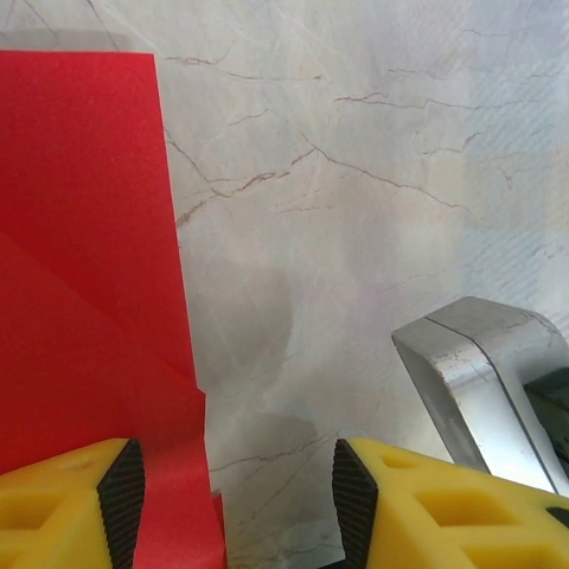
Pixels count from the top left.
Is the red paper at (24, 331) to the gripper's left or to its right? left
Report the red paper at (24, 331)'s offset above or below the gripper's aim line in the tool frame. (in inches) Just the number. Use signs: + is up. 1.3
